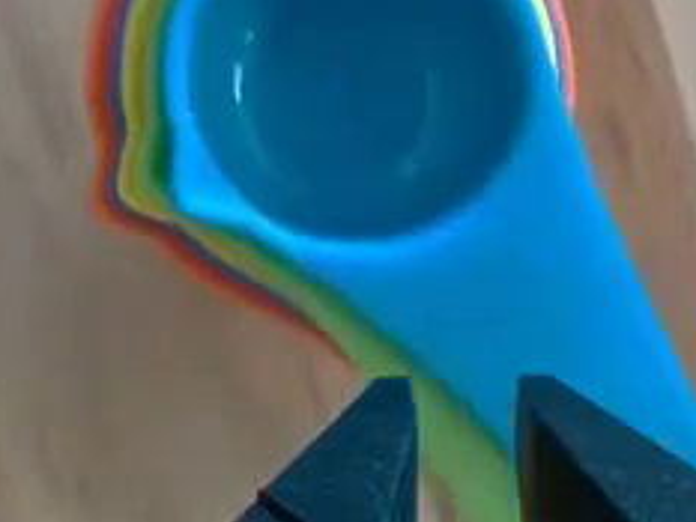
proximity winner the spot at pixel (117, 481) vs the spot at pixel (309, 144) = spot at pixel (309, 144)
Distance (the spot at pixel (309, 144), the spot at pixel (198, 383)) (inches) = 3
farther of the spot at pixel (10, 7) and the spot at pixel (365, 165) = spot at pixel (10, 7)
the spot at pixel (431, 314) camera distance (inches) = 6
the spot at pixel (117, 481) to the spot at pixel (365, 165) dist (inches) = 4
the spot at pixel (198, 383) observed depth (inches) = 9
